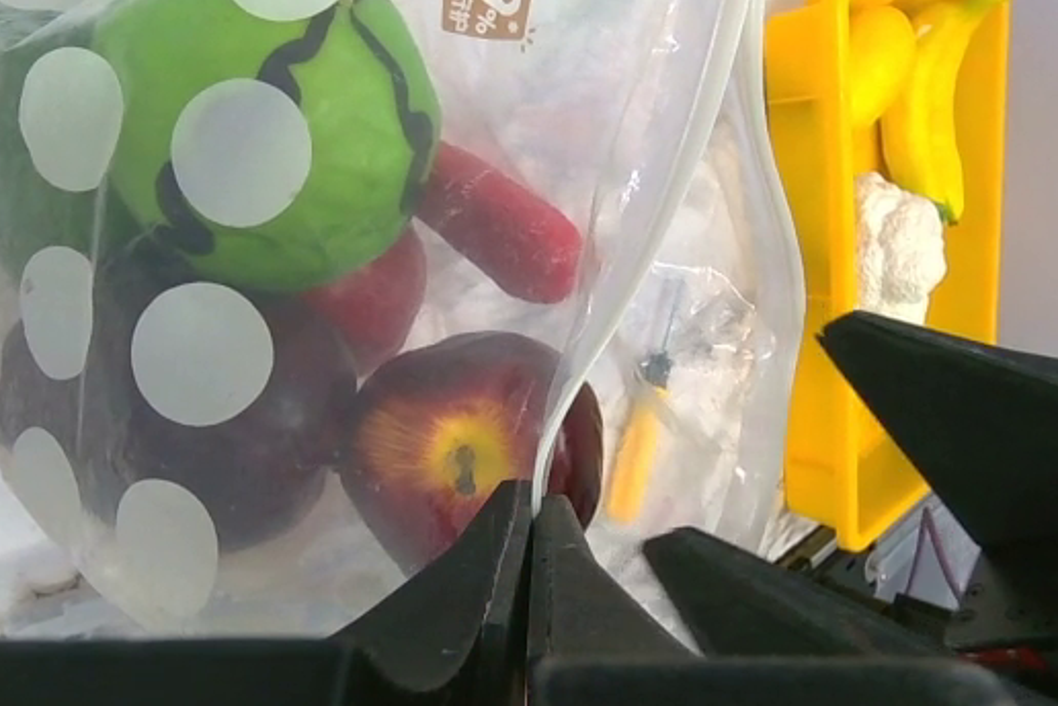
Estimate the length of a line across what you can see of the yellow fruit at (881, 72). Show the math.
Real size ~ 6.5 cm
Edges: (881, 7), (881, 111)
Size in the image = 111 - 7 = 104 px
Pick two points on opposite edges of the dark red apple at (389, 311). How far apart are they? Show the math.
Real size ~ 1.6 cm
Edges: (362, 269), (405, 337)
Size in the image = sqrt((405 - 362)**2 + (337 - 269)**2) = 80 px
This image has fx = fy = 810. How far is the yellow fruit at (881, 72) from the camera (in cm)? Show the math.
Distance = focal length * real size / size in the image = 810 * 6.5 / 104 = 50.6 cm
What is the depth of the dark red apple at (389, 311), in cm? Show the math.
Distance = focal length * real size / size in the image = 810 * 1.6 / 80 = 16.2 cm
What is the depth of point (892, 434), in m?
0.218
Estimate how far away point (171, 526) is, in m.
0.167
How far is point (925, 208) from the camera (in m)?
0.519
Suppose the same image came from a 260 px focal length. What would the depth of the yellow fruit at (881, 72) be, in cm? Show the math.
Distance = focal length * real size / size in the image = 260 * 6.5 / 104 = 16.2 cm
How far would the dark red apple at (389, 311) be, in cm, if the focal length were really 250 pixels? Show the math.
Distance = focal length * real size / size in the image = 250 * 1.6 / 80 = 5.0 cm
